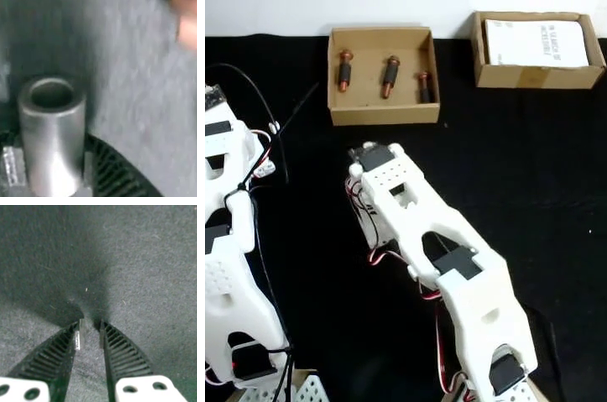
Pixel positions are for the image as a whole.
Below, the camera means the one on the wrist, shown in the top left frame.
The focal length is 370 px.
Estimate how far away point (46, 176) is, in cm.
11.6
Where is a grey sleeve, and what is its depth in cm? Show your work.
Location: (53, 128)
Edge pixels: (21, 138), (84, 138)
Span in the image = 84 - 21 = 63 px
Real span: about 1.9 cm
Depth = focal length * real span / span in the image = 370 * 1.9 / 63 = 11.2 cm
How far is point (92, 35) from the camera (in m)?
0.111
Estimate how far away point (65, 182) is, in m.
0.118
